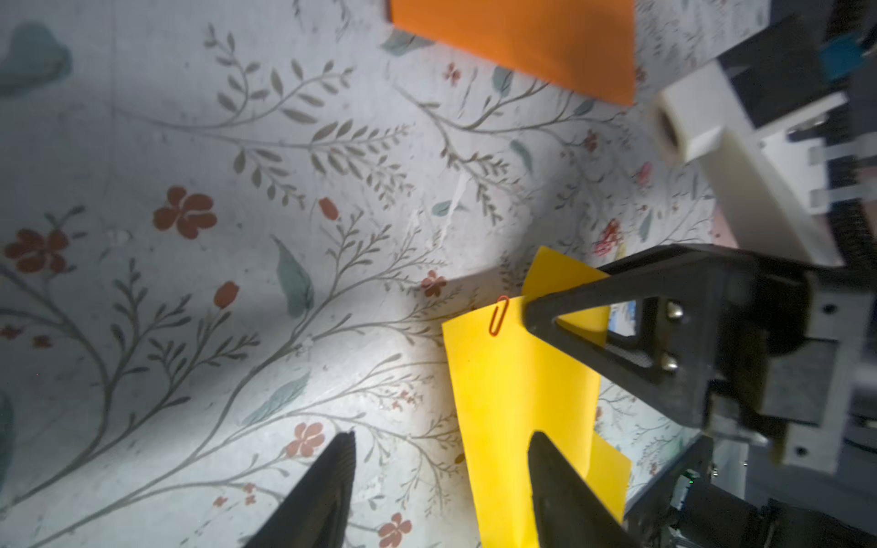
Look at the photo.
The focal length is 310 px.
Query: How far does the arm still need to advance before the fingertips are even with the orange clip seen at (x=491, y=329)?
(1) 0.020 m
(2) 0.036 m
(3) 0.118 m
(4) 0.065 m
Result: 4
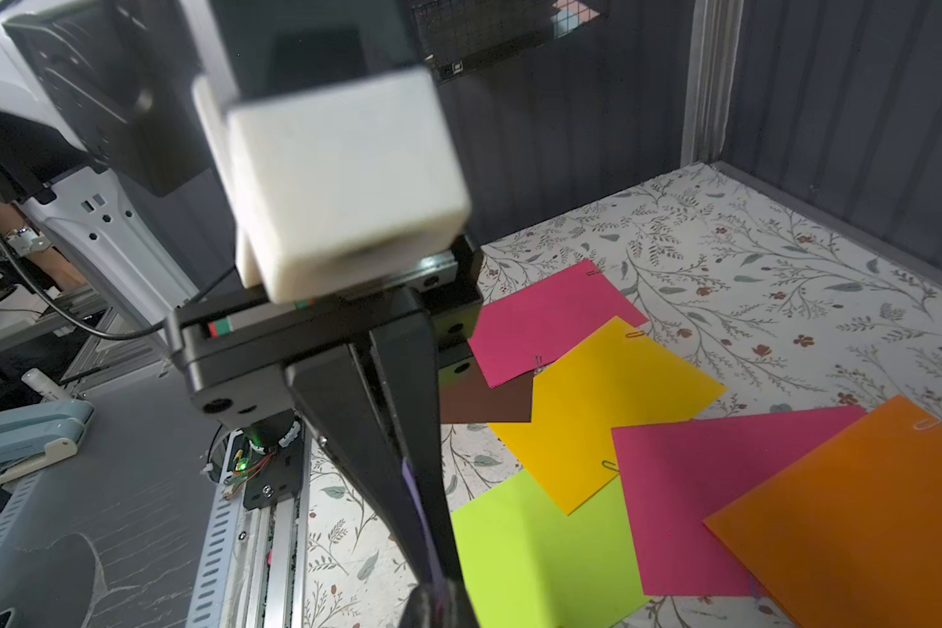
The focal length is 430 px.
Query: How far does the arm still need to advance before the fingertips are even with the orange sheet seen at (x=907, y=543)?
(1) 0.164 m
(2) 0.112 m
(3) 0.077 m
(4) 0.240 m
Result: 1
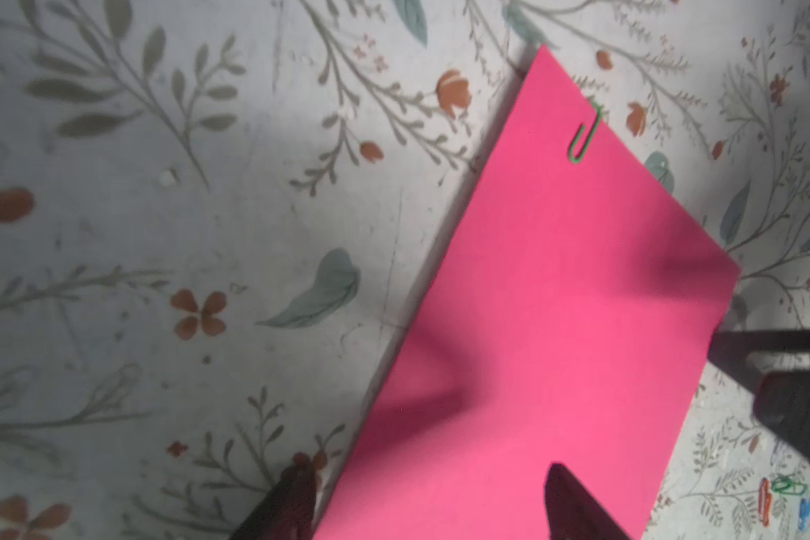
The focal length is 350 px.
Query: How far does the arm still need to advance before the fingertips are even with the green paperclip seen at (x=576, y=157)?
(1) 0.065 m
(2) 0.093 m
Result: 1
